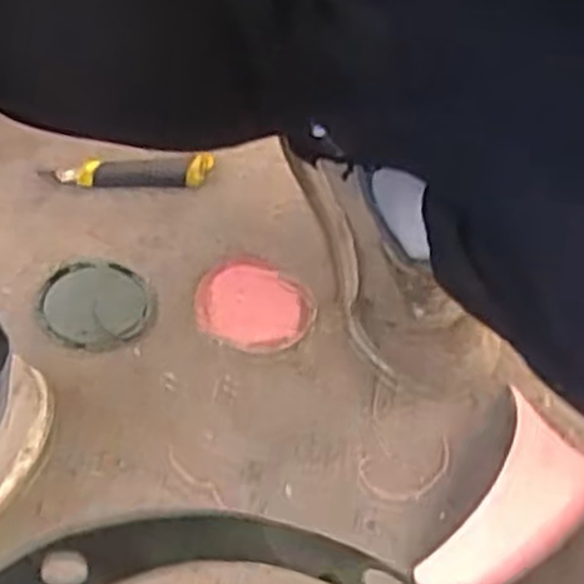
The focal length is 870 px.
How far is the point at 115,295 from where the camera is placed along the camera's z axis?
2.408 ft

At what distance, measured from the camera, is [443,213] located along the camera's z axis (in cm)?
55.2

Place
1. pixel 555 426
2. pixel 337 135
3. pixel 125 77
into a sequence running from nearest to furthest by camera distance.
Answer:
pixel 125 77
pixel 337 135
pixel 555 426

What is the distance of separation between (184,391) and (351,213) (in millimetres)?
190

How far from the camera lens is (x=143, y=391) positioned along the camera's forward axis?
2.208ft

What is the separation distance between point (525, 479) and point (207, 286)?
298 millimetres

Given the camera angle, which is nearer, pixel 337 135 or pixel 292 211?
pixel 337 135

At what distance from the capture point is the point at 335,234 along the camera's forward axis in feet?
2.358

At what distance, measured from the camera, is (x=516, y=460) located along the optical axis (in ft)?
2.110

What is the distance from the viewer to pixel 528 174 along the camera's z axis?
40.4 centimetres

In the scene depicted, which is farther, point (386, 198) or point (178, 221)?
point (178, 221)

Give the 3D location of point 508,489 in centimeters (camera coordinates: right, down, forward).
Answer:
(15.1, 13.8, 62.6)

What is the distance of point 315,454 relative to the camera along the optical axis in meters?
0.655

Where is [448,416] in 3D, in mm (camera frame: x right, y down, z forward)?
(122, 97, 692)

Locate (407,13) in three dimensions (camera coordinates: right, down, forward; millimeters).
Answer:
(51, -122, 377)

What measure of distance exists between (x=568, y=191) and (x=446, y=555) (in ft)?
1.021

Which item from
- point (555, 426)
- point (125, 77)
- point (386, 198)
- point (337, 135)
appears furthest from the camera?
point (555, 426)

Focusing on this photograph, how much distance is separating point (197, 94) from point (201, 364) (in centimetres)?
31.3

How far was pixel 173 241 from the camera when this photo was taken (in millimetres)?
785

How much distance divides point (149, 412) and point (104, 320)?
9.9cm

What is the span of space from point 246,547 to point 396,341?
0.459 meters

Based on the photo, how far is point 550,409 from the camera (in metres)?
0.700

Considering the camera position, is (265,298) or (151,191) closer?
(265,298)
